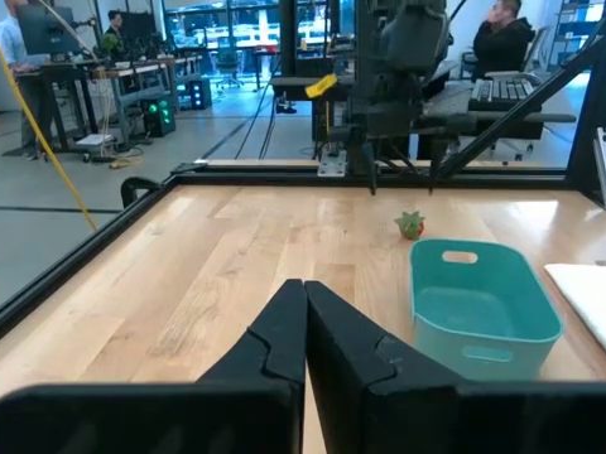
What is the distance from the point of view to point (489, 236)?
22.85 inches

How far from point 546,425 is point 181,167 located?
87.3cm

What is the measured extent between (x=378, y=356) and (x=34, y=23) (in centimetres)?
457.4

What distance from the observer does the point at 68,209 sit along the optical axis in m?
2.961

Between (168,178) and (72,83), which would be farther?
(72,83)

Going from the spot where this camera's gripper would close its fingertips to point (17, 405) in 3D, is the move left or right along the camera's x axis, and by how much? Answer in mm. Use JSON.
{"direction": "left", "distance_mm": 26}

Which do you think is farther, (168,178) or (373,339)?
(168,178)

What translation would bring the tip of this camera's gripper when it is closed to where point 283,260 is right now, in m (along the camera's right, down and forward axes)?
(-0.027, 0.023, 0.418)

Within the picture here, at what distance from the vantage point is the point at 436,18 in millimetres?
433

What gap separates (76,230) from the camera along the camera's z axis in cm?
264.3

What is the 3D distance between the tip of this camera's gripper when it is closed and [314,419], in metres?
0.231

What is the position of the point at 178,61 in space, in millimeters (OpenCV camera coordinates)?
(-1497, -1992, 4799)

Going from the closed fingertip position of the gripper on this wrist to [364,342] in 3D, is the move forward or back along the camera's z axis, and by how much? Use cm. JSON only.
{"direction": "back", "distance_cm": 3.8}

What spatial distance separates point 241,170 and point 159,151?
382.9 cm

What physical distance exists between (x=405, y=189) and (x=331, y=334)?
0.703 metres

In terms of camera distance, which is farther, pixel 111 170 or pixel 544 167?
pixel 111 170

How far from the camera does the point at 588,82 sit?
2.221 ft

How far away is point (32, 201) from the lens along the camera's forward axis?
10.275 ft

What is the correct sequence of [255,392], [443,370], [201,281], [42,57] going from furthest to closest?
[42,57]
[201,281]
[443,370]
[255,392]

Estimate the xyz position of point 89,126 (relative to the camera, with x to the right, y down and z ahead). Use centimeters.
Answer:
(-255.8, -120.0, 467.8)

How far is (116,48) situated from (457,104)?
428.7 cm

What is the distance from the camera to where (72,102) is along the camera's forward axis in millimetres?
4466

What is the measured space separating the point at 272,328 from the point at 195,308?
0.380m

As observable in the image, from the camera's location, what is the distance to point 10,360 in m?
0.356

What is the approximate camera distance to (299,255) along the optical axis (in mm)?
538

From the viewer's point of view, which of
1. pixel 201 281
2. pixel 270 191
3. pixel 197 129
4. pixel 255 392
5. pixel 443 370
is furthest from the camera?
pixel 197 129

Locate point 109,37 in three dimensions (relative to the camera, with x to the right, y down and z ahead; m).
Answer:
(-2.058, -2.017, 4.171)
